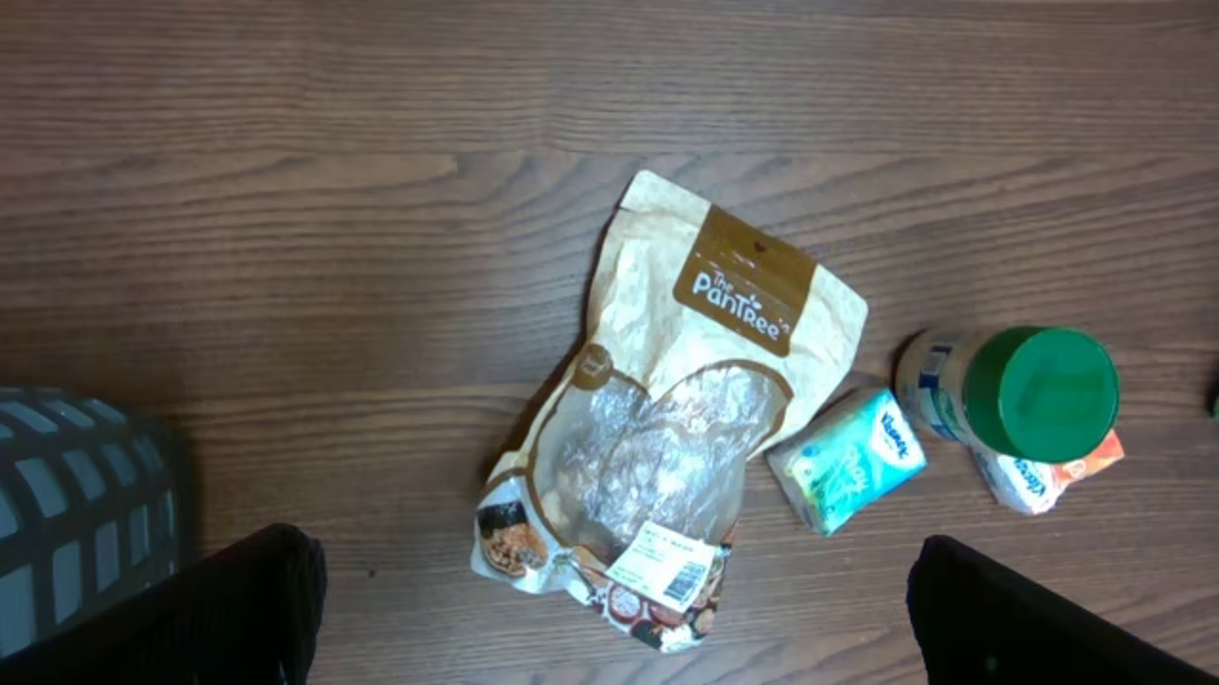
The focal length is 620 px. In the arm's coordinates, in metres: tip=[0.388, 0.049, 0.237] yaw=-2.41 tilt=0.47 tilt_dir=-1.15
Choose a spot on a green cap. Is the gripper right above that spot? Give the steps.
Green cap: at (1042, 392)
Where the gripper would land: (542, 408)
Error right in the picture ≈ 0.230 m
Error up in the picture ≈ 0.012 m
Picture right, in the arm's axes = (cos(yaw), sin(yaw)) = (cos(-2.41), sin(-2.41)) = (-0.744, -0.668)
Picture up, in the arm's axes = (-sin(yaw), cos(yaw)) = (0.668, -0.744)
Move = error right × picture right + error up × picture up = 0.230 × (-0.744, -0.668) + 0.012 × (0.668, -0.744) = (-0.163, -0.163) m
Target = tip + move = (0.388, 0.049) + (-0.163, -0.163) = (0.225, -0.114) m
Distance to move = √((-0.163)² + (-0.163)²) = 0.231 m
Lined up (within 0.02 m)? 0.231 ≥ 0.02, so no
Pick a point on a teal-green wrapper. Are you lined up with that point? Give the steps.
Teal-green wrapper: at (852, 455)
Where the gripper would land: (542, 408)
Error right in the picture ≈ 0.165 m
Error up in the picture ≈ -0.026 m
Picture right, in the arm's axes = (cos(yaw), sin(yaw)) = (cos(-2.41), sin(-2.41)) = (-0.744, -0.668)
Picture up, in the arm's axes = (-sin(yaw), cos(yaw)) = (0.668, -0.744)
Move = error right × picture right + error up × picture up = 0.165 × (-0.744, -0.668) + (-0.026) × (0.668, -0.744) = (-0.140, -0.091) m
Target = tip + move = (0.388, 0.049) + (-0.140, -0.091) = (0.248, -0.042) m
Distance to move = √((-0.140)² + (-0.091)²) = 0.167 m
Lined up (within 0.02 m)? 0.167 ≥ 0.02, so no
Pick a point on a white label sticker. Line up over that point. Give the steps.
White label sticker: at (661, 567)
Where the gripper would land: (542, 408)
Error right in the picture ≈ 0.059 m
Error up in the picture ≈ -0.077 m
Picture right, in the arm's axes = (cos(yaw), sin(yaw)) = (cos(-2.41), sin(-2.41)) = (-0.744, -0.668)
Picture up, in the arm's axes = (-sin(yaw), cos(yaw)) = (0.668, -0.744)
Move = error right × picture right + error up × picture up = 0.059 × (-0.744, -0.668) + (-0.077) × (0.668, -0.744) = (-0.095, 0.018) m
Target = tip + move = (0.388, 0.049) + (-0.095, 0.018) = (0.293, 0.067) m
Distance to move = √((-0.095)² + 0.018²) = 0.097 m
Lined up already (within 0.02 m)? 0.097 ≥ 0.02, so no
